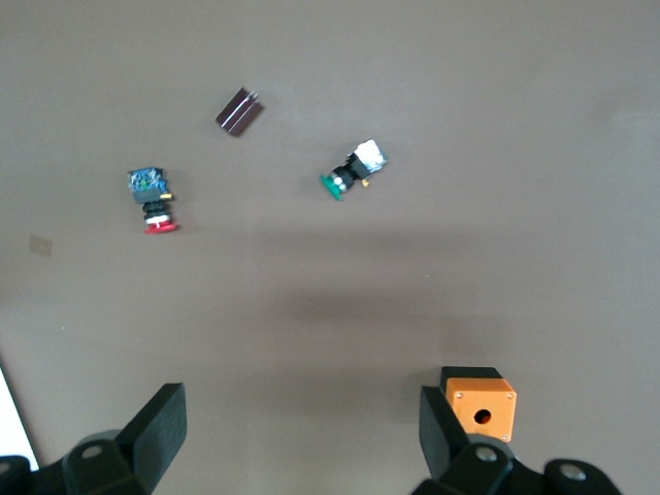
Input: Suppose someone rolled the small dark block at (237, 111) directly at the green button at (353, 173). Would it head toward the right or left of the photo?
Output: right
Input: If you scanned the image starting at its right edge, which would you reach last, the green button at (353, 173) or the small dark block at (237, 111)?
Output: the small dark block
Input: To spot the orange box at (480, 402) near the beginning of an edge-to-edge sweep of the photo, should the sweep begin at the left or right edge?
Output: right
